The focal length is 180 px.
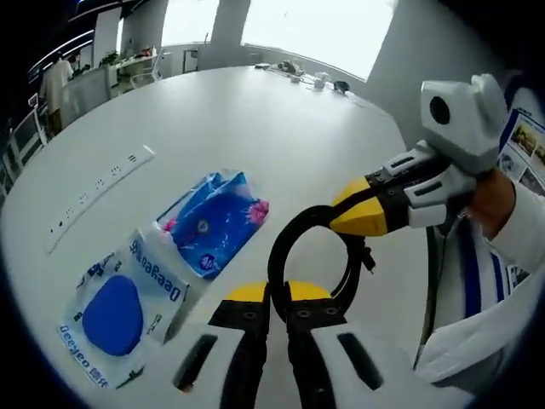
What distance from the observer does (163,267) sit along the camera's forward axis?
0.137 m

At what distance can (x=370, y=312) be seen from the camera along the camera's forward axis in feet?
0.599

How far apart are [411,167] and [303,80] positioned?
1.175 meters

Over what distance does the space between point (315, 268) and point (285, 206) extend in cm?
10.1

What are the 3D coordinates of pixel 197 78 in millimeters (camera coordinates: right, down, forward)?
(-379, -582, 632)

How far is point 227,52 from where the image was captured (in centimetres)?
179.4

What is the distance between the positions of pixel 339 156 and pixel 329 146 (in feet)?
0.126

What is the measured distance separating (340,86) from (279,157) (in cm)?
116.2

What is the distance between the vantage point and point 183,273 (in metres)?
0.149

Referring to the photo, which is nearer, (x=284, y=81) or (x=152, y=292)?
(x=152, y=292)

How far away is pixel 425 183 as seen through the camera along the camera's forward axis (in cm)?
10.4

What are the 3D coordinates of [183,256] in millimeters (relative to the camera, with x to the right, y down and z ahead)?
(-100, 58, 166)

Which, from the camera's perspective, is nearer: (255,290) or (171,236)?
(255,290)

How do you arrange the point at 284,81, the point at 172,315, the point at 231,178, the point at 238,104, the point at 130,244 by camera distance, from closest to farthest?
the point at 172,315, the point at 130,244, the point at 231,178, the point at 238,104, the point at 284,81

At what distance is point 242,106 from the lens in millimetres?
474

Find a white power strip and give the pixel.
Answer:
[98,196]

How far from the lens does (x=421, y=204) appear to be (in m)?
0.098

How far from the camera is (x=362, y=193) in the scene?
141mm
